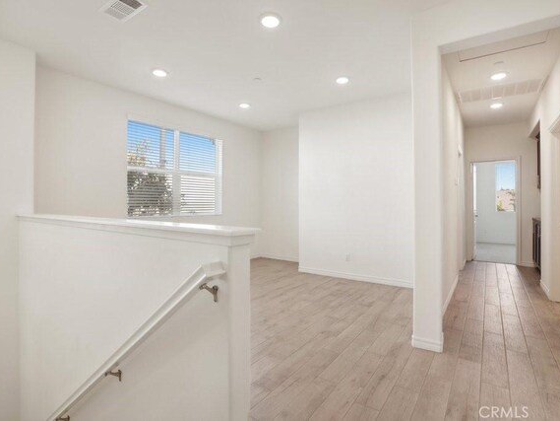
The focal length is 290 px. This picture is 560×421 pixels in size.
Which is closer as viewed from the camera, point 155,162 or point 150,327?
point 150,327

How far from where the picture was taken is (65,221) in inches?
98.2

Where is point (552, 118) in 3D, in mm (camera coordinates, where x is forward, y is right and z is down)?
(3472, 3332, -1118)

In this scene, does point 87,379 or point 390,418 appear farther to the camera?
point 87,379

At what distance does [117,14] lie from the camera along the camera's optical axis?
8.62 ft

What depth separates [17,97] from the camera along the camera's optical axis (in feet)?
10.2

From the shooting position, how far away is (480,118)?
5.66 m

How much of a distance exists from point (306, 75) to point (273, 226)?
3669 millimetres

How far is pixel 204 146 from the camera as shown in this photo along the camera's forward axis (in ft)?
18.8

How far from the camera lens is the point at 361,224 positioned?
481cm

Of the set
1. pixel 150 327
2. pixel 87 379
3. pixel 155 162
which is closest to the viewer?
pixel 150 327

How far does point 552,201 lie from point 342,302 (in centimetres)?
299

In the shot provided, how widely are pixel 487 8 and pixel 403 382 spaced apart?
114 inches

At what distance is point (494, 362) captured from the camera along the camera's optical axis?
7.40 feet

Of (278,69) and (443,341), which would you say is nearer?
(443,341)

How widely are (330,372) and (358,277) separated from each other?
9.04 ft

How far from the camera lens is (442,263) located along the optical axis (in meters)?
2.59

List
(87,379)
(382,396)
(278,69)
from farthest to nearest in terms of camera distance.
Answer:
(278,69) > (87,379) > (382,396)

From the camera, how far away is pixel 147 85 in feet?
13.7

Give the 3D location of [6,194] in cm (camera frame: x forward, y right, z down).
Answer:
(304, -273, -16)

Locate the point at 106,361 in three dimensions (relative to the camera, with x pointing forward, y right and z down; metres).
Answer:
(2.04, -1.17, 1.02)

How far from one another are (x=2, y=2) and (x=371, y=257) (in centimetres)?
502

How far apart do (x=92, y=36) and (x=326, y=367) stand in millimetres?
3752
